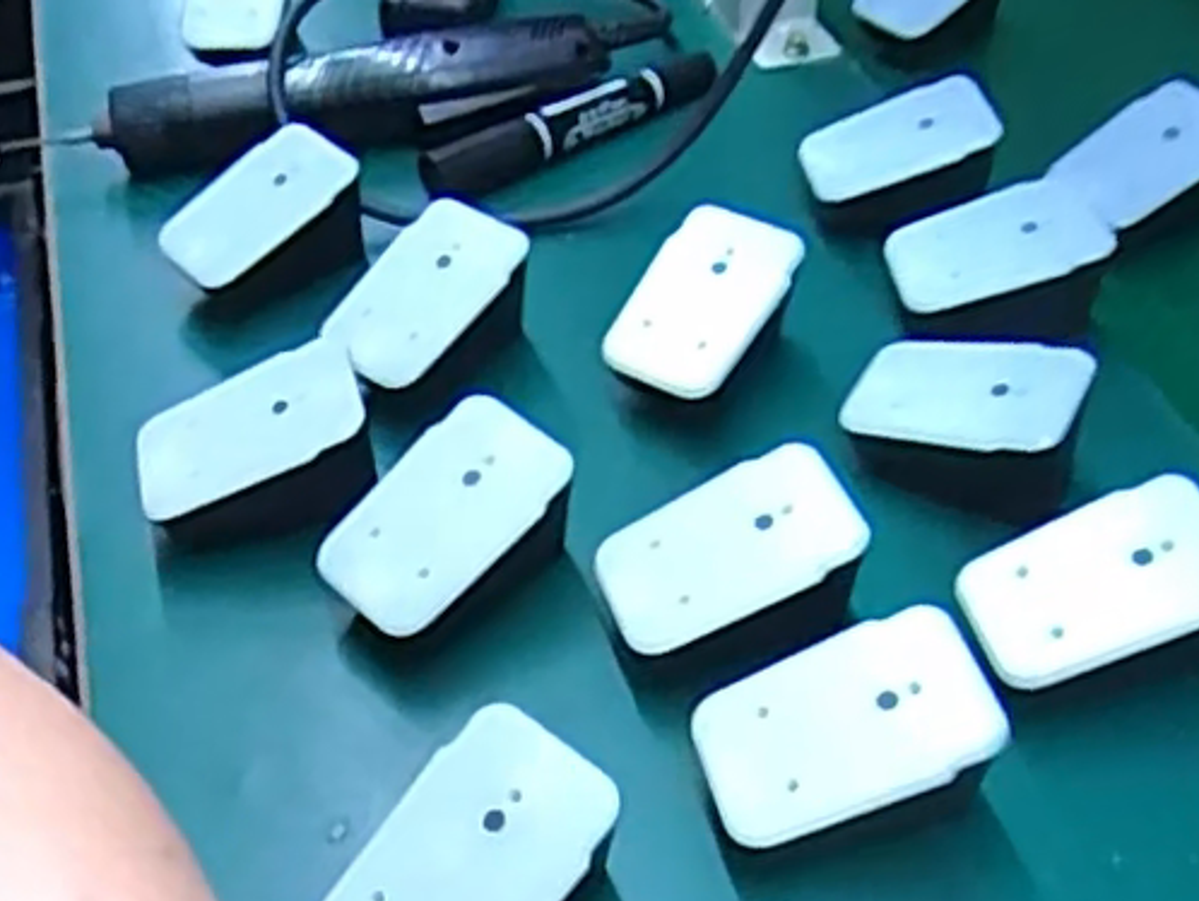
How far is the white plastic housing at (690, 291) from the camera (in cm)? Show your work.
Edges: (757, 218), (649, 388)
Physical size ≈ 6.4 cm
Size in the image = sqrt((757 - 649)^2 + (388 - 218)^2) = 201 px
Focal length ≈ 1370 px
Distance from the camera = focal length * physical size / size in the image = 1370 * 6.4 / 201 = 43.6 cm
